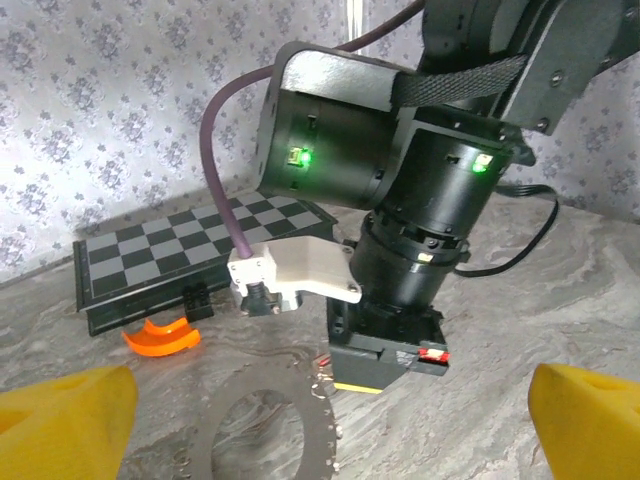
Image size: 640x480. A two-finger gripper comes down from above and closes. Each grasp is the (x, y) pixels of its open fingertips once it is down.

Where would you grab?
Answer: [[128, 364], [200, 323]]

